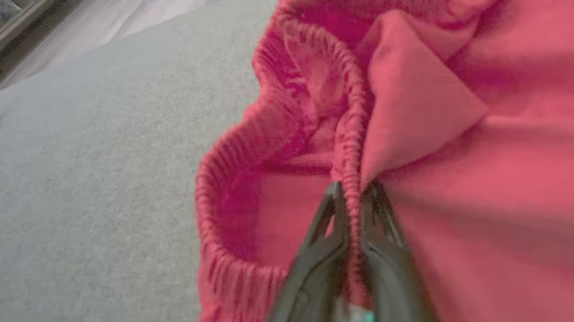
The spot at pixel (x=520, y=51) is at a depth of 11cm.
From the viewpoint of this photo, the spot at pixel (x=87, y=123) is 25cm away.
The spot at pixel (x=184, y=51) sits 26cm from the camera.
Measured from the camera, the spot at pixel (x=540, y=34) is 11cm away.
